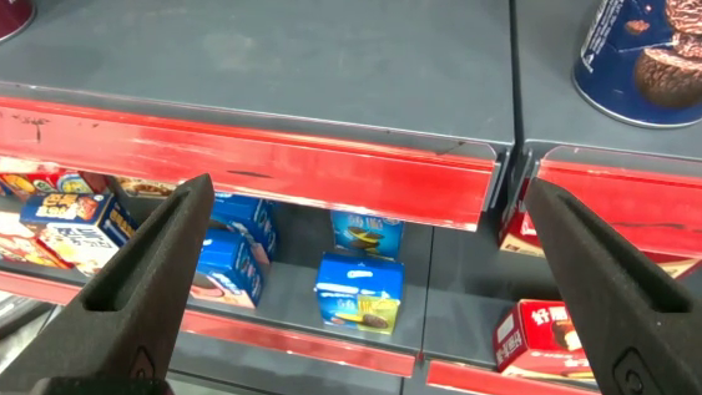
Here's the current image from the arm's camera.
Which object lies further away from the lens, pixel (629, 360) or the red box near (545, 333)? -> The red box near (545, 333).
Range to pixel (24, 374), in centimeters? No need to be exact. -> 6 centimeters.
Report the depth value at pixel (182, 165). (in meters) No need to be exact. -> 0.23 meters.
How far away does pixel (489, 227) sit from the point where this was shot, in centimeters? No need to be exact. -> 62 centimeters.
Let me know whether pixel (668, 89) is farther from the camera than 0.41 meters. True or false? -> False.
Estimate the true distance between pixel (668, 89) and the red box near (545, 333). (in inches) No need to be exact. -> 13 inches.
